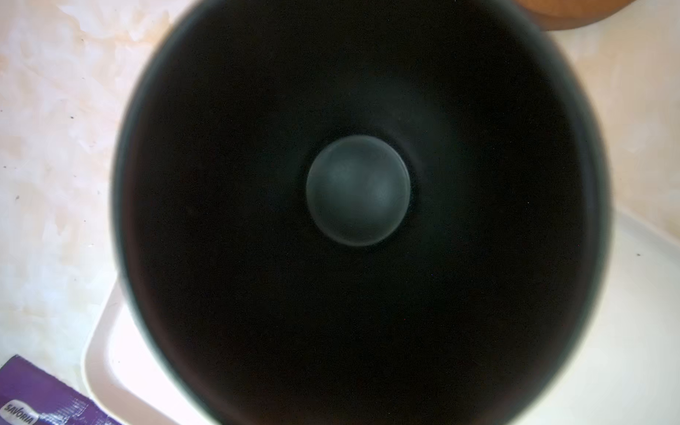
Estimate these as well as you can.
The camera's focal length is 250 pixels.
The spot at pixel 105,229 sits 16.9 cm from the camera.
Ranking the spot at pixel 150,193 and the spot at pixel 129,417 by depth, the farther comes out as the spot at pixel 129,417.
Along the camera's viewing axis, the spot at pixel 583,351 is 14.6 cm out.
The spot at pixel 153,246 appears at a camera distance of 6.2 cm.
